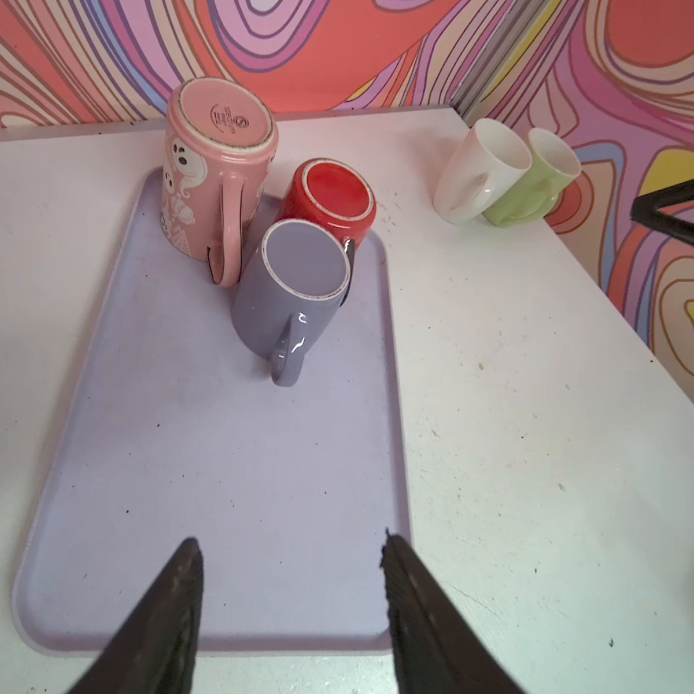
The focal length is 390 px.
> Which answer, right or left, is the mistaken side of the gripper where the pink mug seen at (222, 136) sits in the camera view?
right
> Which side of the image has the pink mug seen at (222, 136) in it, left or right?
left
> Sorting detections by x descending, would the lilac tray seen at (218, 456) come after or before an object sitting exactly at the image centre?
after
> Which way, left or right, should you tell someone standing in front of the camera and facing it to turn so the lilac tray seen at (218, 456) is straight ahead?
right
